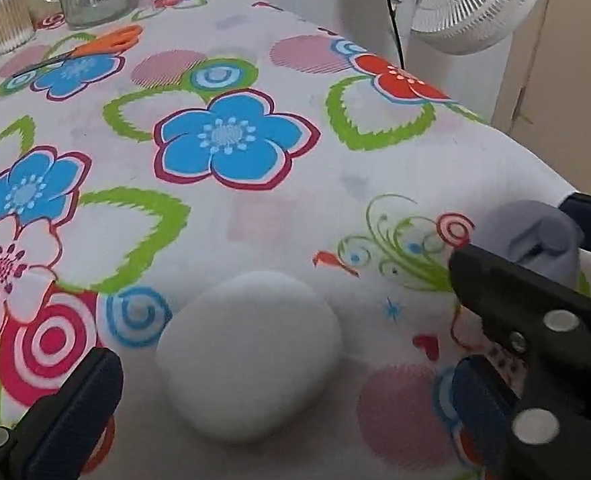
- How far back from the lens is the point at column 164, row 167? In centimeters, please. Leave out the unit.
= 19.0
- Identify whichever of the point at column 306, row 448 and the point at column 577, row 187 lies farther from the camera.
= point at column 577, row 187
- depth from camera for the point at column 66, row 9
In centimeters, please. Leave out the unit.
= 32.7
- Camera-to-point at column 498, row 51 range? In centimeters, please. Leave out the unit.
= 98.5
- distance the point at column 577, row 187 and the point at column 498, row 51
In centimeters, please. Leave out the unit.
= 46.3
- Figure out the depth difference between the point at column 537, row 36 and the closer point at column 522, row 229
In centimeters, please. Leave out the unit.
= 75.9
